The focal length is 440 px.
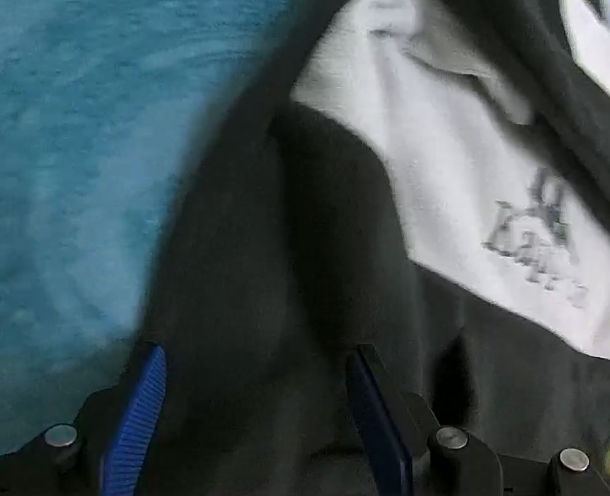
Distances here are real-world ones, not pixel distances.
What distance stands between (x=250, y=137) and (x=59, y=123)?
65mm

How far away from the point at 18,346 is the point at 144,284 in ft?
0.147

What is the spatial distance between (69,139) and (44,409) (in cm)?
8.7

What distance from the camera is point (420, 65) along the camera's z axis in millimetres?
181

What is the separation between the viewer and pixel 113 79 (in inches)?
5.23

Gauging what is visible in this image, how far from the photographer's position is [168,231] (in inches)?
5.26

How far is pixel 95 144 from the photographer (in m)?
0.127

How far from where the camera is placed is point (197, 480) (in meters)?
0.115

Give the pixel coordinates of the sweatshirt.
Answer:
(448,164)

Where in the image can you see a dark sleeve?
(526, 8)

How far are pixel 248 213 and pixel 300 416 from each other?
0.067m

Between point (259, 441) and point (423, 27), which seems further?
point (423, 27)

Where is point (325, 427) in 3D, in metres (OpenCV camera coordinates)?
(0.008, 0.059, 0.135)

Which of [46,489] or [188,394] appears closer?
[46,489]

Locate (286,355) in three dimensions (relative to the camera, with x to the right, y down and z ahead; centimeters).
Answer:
(-0.5, 3.4, 13.5)

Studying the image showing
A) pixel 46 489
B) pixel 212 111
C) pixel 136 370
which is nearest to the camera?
pixel 46 489

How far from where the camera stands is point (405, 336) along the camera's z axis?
0.456 ft

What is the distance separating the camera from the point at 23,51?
0.118 m

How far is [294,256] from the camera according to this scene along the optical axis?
0.142m
